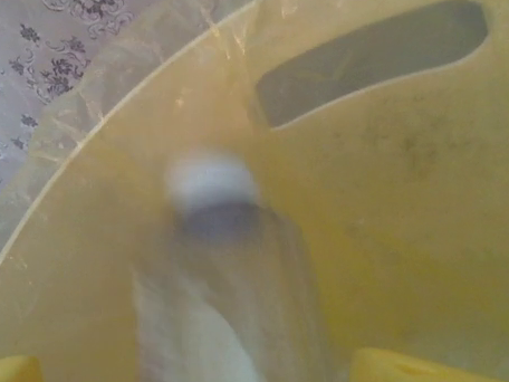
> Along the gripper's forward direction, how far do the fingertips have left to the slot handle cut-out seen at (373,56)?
10.4 centimeters from the fingertips.
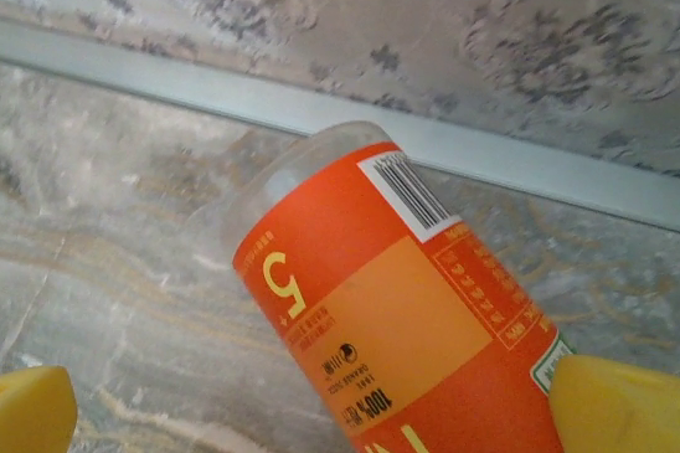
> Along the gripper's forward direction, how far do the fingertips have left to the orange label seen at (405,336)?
1.1 centimeters from the fingertips.
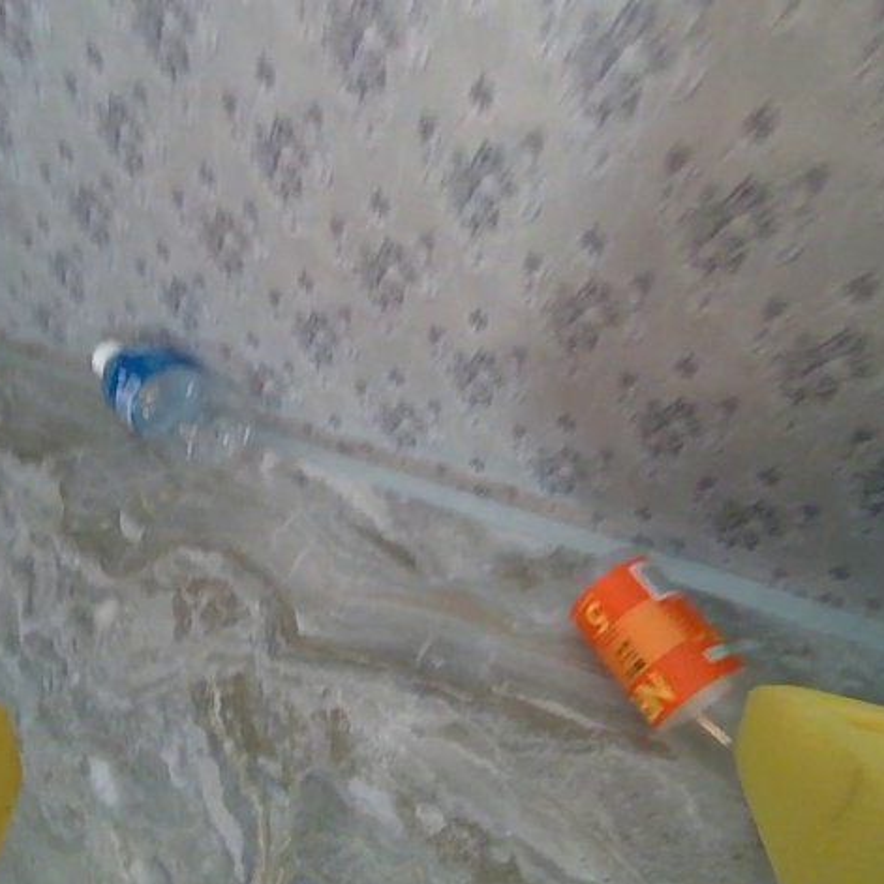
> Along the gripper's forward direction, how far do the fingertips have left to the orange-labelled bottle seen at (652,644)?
23.2 centimeters from the fingertips.
